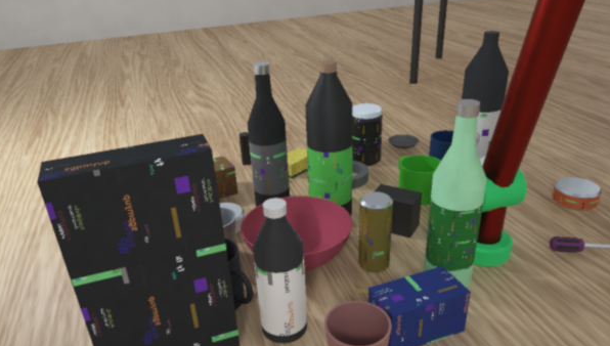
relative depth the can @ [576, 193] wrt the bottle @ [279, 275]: 339 mm.
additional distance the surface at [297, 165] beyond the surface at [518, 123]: 455 mm.
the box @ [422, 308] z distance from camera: 659 mm.
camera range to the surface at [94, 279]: 578 mm.
